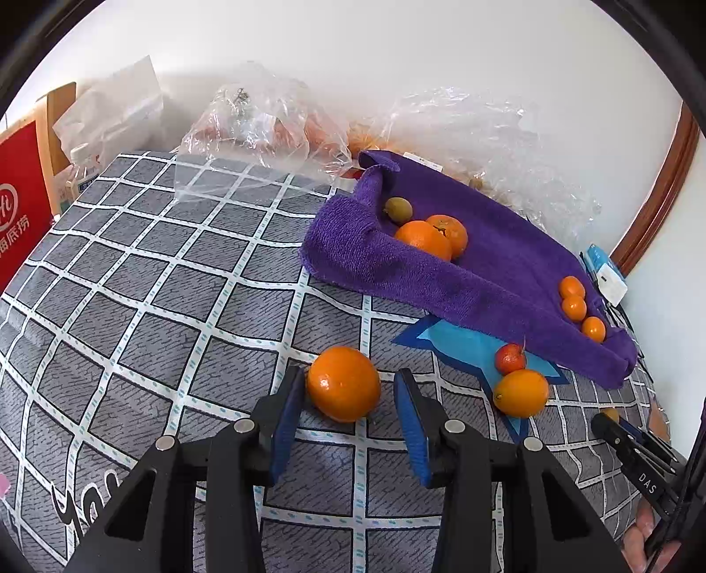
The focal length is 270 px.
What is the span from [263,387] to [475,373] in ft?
0.420

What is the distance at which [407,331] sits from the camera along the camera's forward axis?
0.524 feet

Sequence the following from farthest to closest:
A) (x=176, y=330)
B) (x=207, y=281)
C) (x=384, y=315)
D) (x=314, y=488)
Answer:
(x=384, y=315) → (x=207, y=281) → (x=176, y=330) → (x=314, y=488)

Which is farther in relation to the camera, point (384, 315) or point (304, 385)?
point (384, 315)

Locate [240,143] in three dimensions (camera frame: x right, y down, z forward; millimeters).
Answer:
(-109, -164, 222)

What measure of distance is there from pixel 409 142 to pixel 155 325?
1.236 feet

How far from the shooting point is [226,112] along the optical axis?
0.700 ft

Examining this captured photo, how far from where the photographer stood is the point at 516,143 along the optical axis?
330 mm

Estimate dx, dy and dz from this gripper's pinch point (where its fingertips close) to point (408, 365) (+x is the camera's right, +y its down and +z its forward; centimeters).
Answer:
(3.3, -0.2, 1.4)

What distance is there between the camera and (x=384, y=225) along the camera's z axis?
223 mm

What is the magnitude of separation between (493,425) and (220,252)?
201 mm

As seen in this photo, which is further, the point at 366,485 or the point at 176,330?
the point at 176,330

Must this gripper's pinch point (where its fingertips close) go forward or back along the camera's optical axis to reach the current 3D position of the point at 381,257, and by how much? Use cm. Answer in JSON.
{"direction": "forward", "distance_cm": 2.3}

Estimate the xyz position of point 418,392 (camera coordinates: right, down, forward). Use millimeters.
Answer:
(26, 33, 95)

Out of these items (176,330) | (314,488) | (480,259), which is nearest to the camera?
(314,488)

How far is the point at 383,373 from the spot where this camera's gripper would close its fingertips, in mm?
21

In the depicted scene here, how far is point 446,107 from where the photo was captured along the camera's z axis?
0.302 meters

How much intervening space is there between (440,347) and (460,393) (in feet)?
0.104

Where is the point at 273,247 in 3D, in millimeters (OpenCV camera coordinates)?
(-51, -40, 177)

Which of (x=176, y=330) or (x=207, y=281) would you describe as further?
(x=207, y=281)

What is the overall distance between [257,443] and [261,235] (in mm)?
148

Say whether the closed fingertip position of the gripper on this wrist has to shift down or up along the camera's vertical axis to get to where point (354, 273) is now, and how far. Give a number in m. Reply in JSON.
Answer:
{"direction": "up", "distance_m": 0.054}

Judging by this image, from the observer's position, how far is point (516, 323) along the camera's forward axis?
167 mm

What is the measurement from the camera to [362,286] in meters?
0.168

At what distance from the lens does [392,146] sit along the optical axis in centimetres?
32.6

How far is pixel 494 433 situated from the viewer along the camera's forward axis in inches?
5.10

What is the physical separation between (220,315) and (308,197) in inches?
5.46
